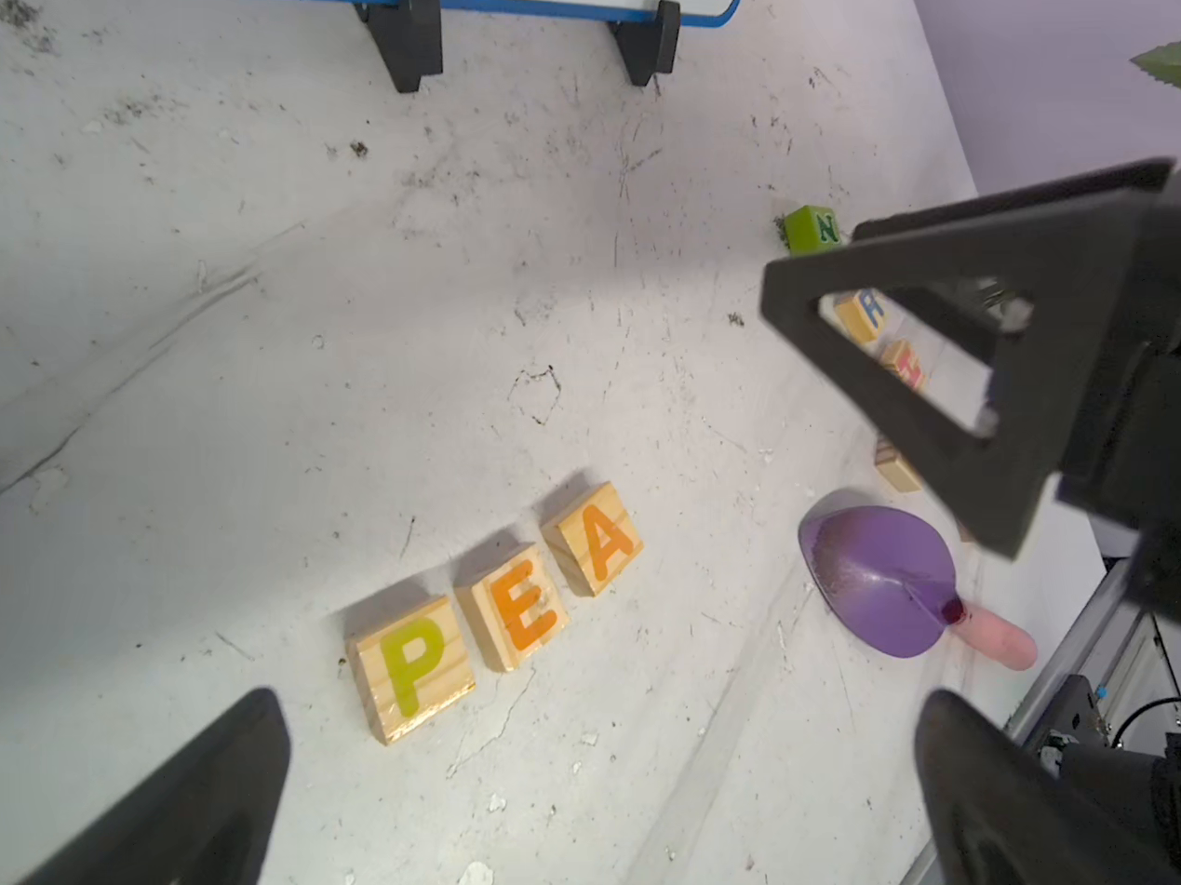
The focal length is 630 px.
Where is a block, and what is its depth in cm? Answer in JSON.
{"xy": [516, 613], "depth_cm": 21.2}
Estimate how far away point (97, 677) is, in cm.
15.7
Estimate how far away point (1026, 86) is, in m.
0.64
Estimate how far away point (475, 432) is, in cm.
23.5
